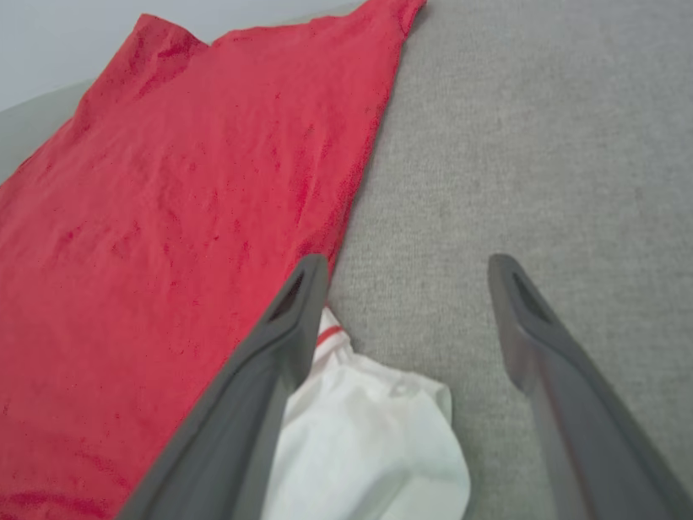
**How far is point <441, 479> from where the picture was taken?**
0.132m.

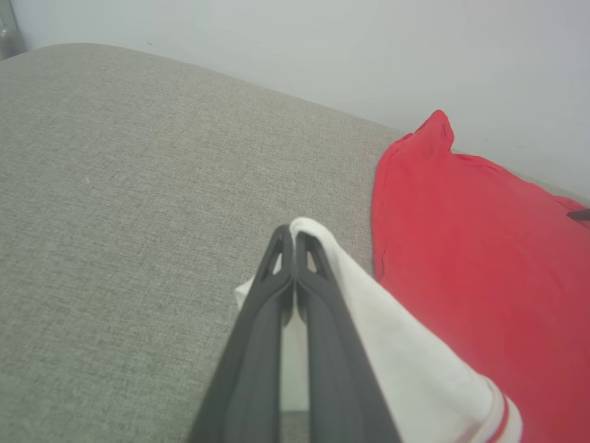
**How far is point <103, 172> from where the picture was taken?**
0.212m.

